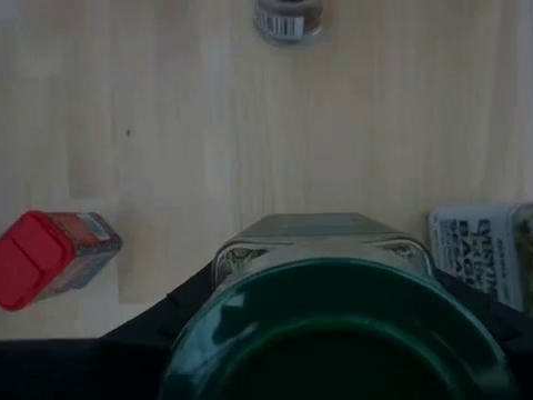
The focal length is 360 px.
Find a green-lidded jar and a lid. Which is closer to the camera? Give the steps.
Green-lidded jar: at (329, 321), depth ≈ 5.2 cm
Lid: at (28, 256), depth ≈ 25.1 cm
Depths: 5.2 < 25.1
Answer: green-lidded jar
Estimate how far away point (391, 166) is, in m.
0.181
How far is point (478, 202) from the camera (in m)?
0.180
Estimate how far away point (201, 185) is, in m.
0.332
